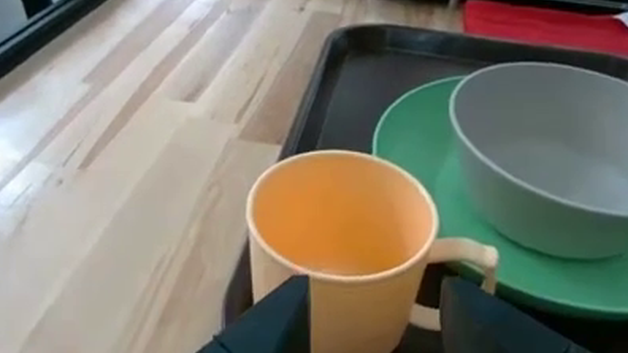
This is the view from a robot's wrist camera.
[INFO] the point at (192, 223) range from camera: 35 cm
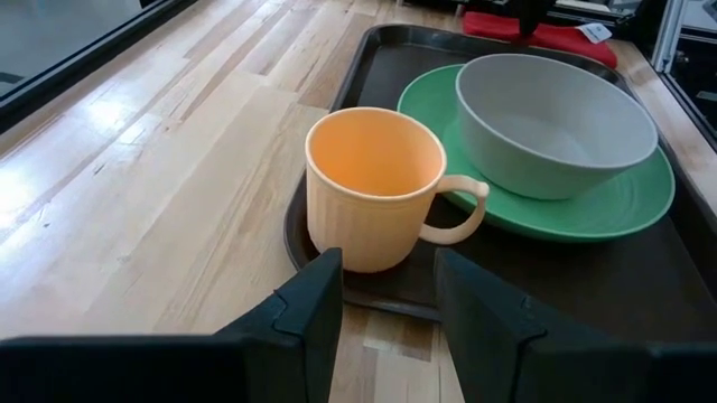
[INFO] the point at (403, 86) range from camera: 45 cm
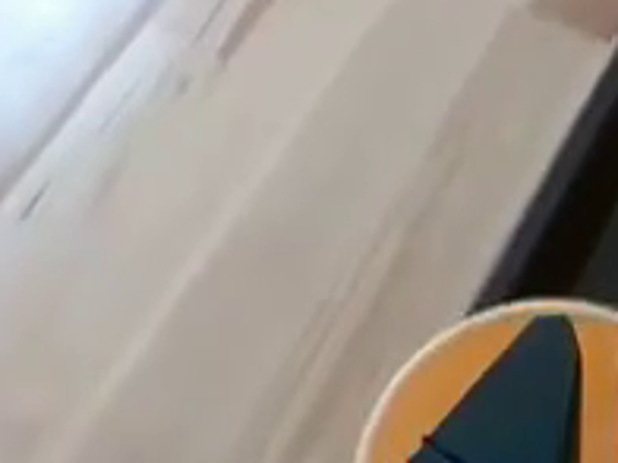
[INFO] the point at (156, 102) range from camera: 41 cm
